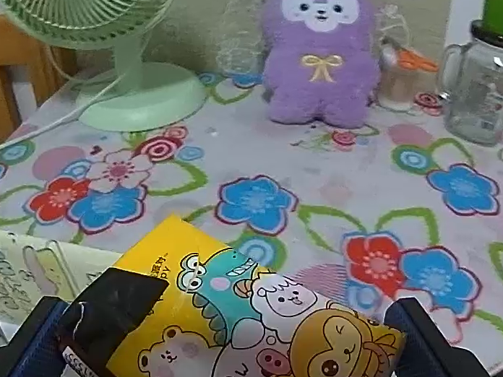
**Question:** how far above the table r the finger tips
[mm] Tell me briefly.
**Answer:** To bring its tips level with the table, the hand must descend 150 millimetres.

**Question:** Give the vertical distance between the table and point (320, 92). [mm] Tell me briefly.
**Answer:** Point (320, 92) is 44 millimetres above the table.

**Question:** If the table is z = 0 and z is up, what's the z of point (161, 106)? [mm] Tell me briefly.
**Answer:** Relative to the table, the height of point (161, 106) is 20 millimetres.

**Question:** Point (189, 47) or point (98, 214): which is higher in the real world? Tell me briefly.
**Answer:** Of point (189, 47) and point (98, 214), point (189, 47) is higher.

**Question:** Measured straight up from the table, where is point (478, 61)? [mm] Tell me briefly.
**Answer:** Point (478, 61) is 101 millimetres above the table.

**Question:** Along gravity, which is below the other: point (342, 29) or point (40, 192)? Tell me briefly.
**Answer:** Of point (342, 29) and point (40, 192), point (40, 192) is lower.

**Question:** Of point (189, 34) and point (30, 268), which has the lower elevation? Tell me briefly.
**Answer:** The one that's lower is point (189, 34).

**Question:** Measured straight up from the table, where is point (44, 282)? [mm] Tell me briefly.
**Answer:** Relative to the table, the height of point (44, 282) is 70 millimetres.

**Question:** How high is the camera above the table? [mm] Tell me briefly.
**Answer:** The camera is 257 millimetres above the table.

